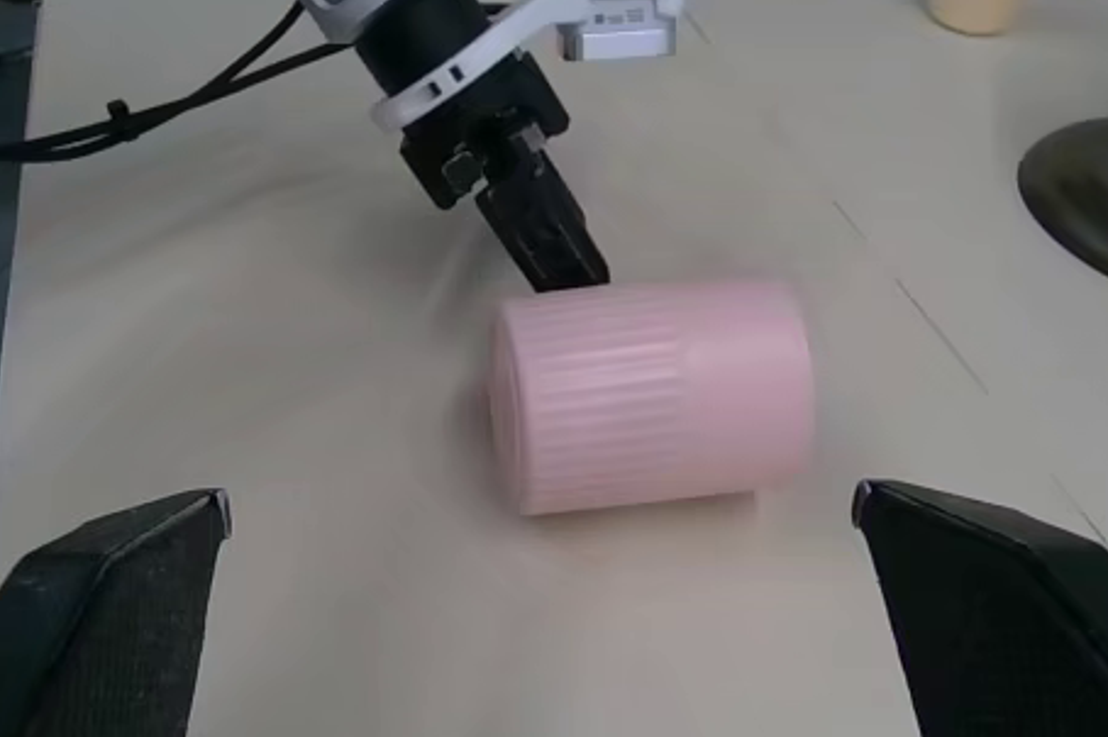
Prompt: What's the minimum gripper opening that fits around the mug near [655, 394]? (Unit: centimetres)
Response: 7.2 cm

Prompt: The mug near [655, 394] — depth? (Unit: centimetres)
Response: 29.1 cm

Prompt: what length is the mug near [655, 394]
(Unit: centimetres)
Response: 10.1 cm

